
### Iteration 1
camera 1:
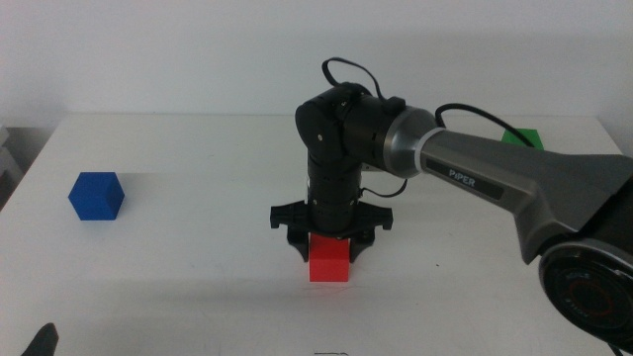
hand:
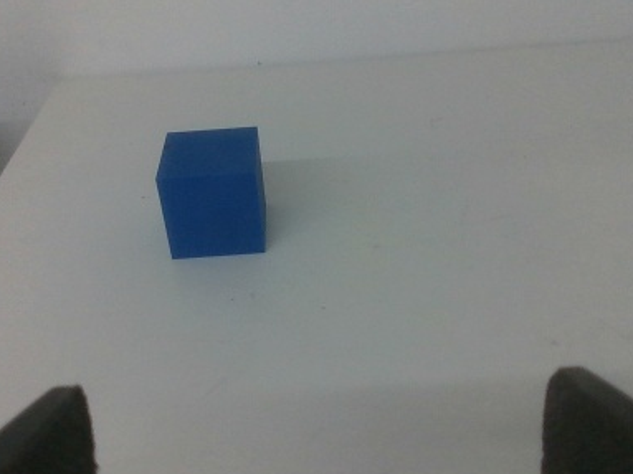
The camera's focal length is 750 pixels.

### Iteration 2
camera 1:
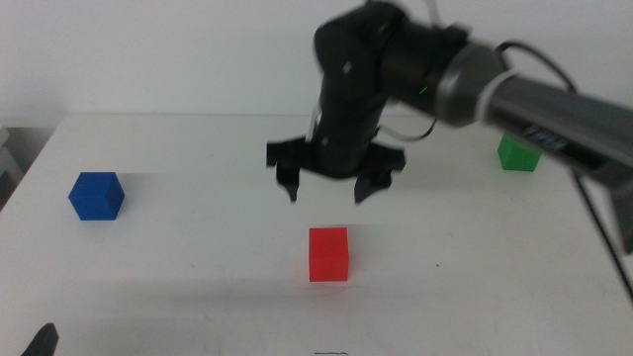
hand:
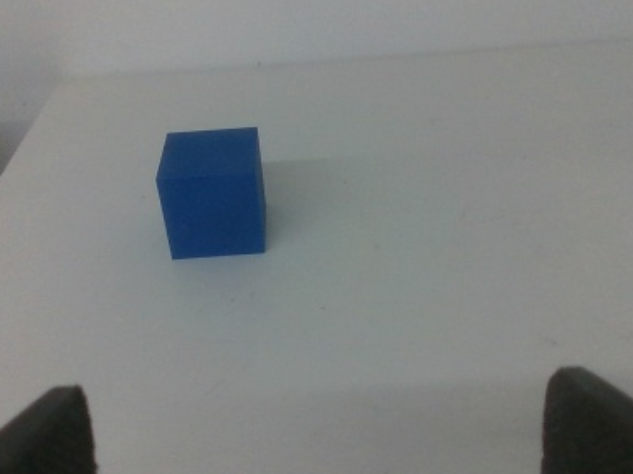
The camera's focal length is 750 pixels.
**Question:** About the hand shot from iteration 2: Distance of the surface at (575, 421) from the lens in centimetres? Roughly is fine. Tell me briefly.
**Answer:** Around 11 cm.

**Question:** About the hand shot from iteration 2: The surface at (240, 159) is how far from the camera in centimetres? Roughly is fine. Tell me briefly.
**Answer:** Maybe 38 cm.

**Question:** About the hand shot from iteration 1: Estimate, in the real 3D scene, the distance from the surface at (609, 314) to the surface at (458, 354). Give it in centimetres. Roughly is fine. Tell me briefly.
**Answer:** Around 7 cm, point to point.

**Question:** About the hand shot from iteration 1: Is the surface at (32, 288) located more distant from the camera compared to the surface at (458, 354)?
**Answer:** Yep

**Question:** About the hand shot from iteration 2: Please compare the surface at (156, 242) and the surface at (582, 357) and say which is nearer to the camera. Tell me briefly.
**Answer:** The surface at (582, 357), I think.

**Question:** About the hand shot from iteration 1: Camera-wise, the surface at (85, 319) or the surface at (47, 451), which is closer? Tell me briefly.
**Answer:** The nearer one is the surface at (47, 451).

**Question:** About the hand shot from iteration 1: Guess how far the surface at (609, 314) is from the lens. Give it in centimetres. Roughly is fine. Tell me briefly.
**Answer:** Roughly 34 cm.

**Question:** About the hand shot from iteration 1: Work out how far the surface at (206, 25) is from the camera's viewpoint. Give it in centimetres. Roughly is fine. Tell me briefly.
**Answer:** 59 cm from the camera.

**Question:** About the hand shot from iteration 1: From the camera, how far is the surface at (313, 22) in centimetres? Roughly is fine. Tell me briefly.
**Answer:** The depth is 59 cm.

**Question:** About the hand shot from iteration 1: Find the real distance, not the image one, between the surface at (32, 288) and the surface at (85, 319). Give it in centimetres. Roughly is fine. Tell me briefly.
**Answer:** Roughly 4 cm.

